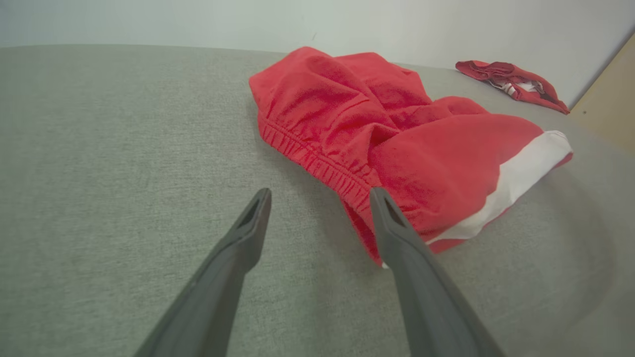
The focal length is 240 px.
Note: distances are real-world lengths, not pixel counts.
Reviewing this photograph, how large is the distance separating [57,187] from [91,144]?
0.043 m

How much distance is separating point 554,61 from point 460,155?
110.4cm

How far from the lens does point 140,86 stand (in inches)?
9.58

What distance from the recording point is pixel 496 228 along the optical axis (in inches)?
8.27

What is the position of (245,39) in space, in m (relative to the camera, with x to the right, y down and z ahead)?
(-0.166, -0.349, 0.557)

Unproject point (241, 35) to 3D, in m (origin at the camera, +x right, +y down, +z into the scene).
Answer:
(-0.172, -0.354, 0.551)

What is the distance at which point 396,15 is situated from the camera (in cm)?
60.9

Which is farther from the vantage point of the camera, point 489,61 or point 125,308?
point 489,61

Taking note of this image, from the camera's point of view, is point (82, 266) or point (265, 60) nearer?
point (82, 266)

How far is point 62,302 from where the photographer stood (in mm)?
118

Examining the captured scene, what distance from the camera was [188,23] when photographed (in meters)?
0.508

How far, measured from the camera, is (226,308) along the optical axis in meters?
0.067

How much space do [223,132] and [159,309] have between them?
0.145m

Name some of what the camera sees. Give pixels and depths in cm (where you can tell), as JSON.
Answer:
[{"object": "table", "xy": [99, 149], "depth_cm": 17.9}, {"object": "folded red cloth", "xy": [511, 82], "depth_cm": 44.5}, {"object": "garment", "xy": [397, 124]}]

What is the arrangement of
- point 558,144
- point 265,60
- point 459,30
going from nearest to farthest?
point 558,144
point 265,60
point 459,30

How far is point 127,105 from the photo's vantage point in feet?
0.715

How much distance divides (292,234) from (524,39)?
104.7 cm

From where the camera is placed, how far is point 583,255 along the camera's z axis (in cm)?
21.2
